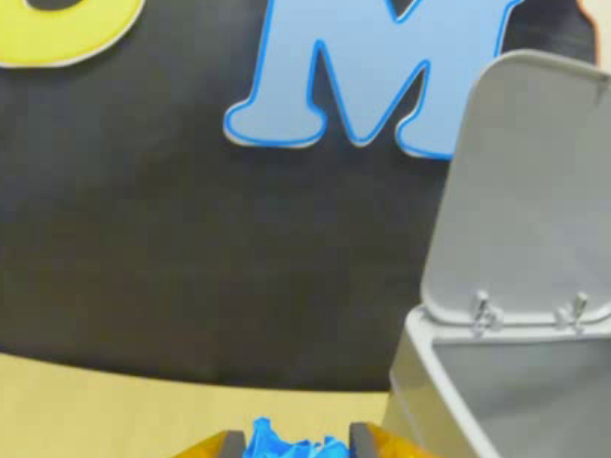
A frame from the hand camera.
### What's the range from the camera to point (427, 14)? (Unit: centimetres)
51.4 cm

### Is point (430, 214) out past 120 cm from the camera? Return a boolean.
false

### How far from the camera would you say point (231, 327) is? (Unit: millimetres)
599 mm

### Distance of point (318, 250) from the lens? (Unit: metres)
0.578 m

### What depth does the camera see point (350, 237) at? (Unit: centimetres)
57.8 cm

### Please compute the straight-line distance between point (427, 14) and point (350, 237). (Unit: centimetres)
32.9 cm

